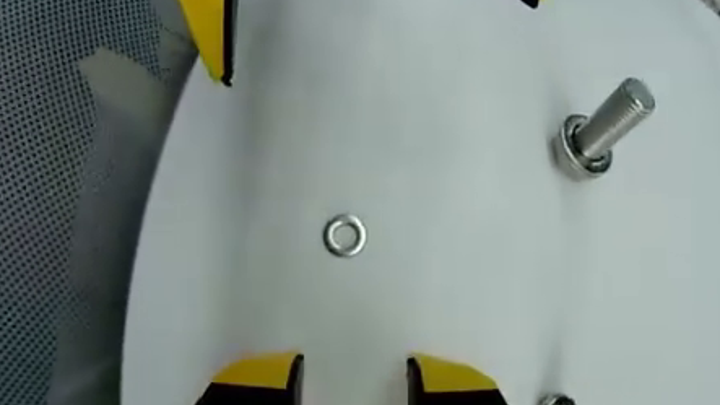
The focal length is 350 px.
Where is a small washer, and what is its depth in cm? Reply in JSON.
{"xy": [346, 220], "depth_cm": 15.9}
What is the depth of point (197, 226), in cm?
16.1
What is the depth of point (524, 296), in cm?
14.4
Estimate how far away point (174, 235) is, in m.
0.161
